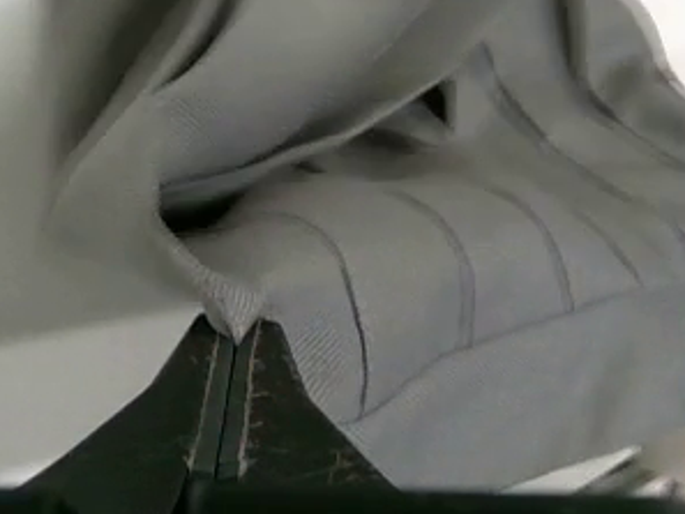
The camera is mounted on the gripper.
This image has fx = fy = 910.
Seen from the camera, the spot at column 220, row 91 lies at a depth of 9 inches.
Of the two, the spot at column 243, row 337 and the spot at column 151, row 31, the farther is the spot at column 151, row 31.
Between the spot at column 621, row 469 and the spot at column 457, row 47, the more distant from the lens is the spot at column 621, row 469.
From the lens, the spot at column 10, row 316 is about 11 inches away.
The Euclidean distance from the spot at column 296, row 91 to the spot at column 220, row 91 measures 1 inch.
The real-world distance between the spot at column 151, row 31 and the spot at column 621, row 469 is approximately 25 inches.
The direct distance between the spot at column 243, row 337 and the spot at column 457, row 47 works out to 8 inches.
